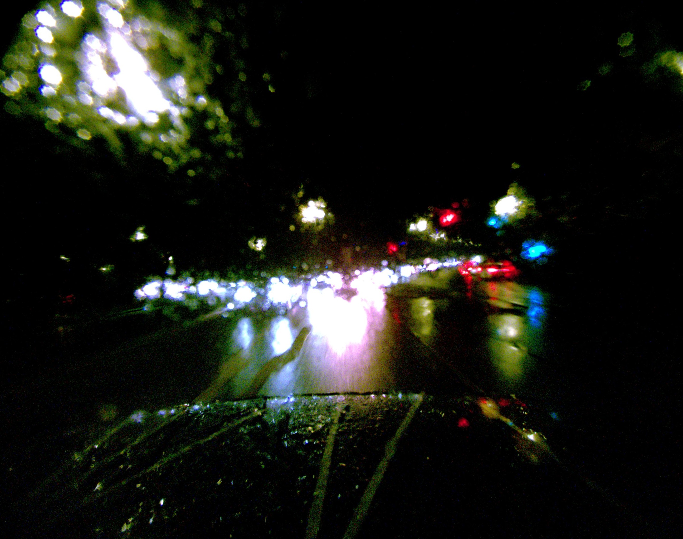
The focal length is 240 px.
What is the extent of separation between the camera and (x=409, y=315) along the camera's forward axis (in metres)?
8.52

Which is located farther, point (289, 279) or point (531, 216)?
point (531, 216)

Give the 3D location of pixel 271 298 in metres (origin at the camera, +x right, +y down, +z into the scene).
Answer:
(-2.69, 0.99, 9.06)

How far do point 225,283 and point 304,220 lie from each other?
50.7m

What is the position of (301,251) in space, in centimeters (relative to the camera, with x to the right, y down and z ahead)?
(-1038, -523, 5981)

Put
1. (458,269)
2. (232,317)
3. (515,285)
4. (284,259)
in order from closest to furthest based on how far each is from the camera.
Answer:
1. (232,317)
2. (458,269)
3. (515,285)
4. (284,259)

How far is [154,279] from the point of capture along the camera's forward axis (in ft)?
210

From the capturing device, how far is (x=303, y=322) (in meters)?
7.82

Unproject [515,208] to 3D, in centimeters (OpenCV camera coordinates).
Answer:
(1512, -558, 2106)

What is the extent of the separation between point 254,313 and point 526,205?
23.6m

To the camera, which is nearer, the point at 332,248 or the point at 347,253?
the point at 347,253

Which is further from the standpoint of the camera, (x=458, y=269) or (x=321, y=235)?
(x=321, y=235)

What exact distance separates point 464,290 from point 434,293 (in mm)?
1402

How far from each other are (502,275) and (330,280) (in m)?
15.1

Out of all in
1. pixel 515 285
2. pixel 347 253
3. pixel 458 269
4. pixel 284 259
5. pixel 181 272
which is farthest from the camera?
pixel 181 272

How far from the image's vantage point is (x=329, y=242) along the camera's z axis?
6466 centimetres

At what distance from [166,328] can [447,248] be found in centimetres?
1196

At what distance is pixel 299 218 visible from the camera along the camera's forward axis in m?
78.3

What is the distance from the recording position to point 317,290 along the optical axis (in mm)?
22258

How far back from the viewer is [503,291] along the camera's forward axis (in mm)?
20636

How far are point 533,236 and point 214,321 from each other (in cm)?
2478

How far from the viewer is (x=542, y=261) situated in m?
29.4

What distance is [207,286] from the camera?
29455mm
